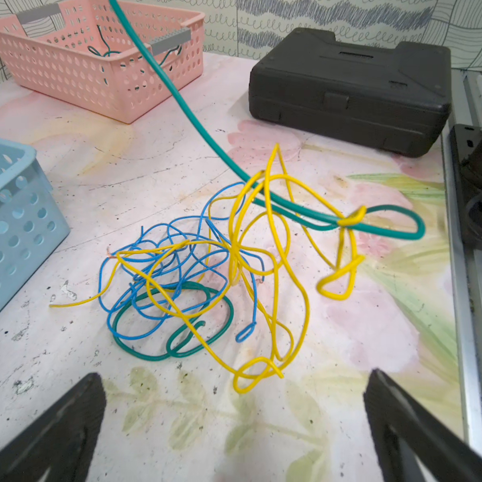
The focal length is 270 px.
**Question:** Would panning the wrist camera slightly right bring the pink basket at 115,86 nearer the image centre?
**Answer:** no

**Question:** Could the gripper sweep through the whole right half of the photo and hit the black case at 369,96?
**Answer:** yes

